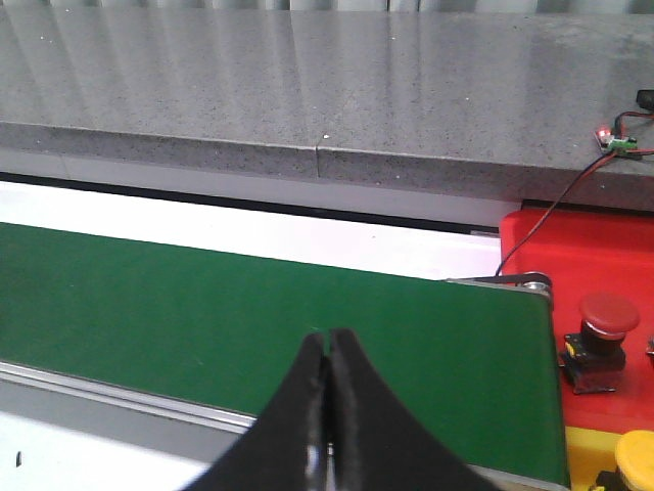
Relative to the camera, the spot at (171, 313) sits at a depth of 38.8 centimetres.
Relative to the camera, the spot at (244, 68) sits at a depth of 77.7 centimetres.
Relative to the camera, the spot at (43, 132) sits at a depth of 64.0 centimetres.
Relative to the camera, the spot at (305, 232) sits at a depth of 58.2 centimetres.
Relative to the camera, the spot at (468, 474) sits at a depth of 6.2 centimetres.
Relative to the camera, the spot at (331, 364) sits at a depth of 9.5 centimetres.
